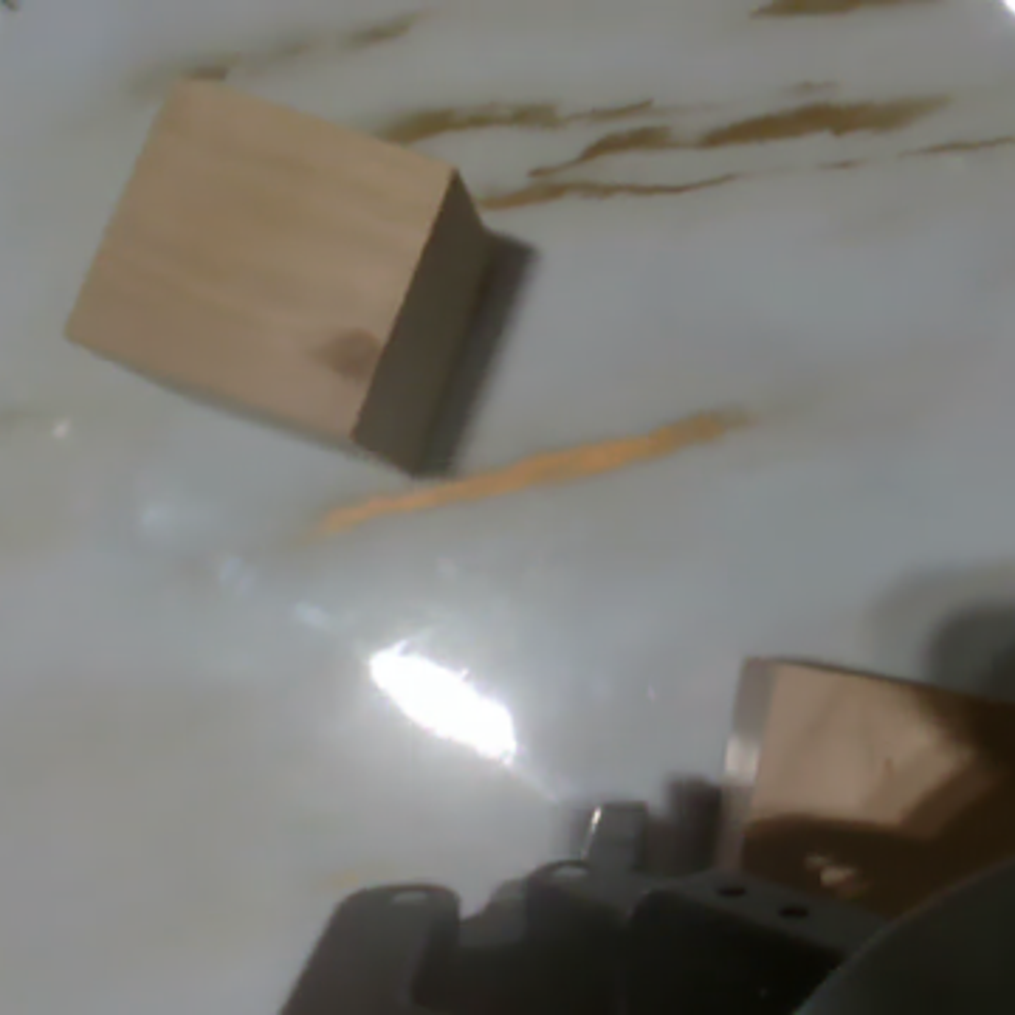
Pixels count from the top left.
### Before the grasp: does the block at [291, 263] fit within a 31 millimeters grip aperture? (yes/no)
no

